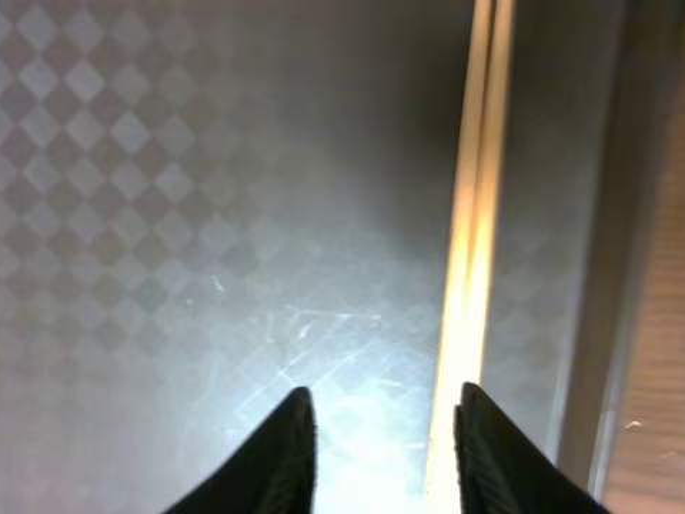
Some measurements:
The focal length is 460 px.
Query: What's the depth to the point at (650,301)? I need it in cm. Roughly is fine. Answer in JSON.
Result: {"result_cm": 16}
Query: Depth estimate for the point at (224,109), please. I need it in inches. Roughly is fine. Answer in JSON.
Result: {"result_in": 7}
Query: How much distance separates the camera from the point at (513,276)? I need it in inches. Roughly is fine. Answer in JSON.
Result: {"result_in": 7}
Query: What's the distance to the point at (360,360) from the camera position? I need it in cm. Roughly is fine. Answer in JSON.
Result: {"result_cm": 18}
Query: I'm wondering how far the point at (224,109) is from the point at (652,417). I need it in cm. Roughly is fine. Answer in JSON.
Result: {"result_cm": 20}
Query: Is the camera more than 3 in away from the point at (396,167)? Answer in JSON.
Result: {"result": true}
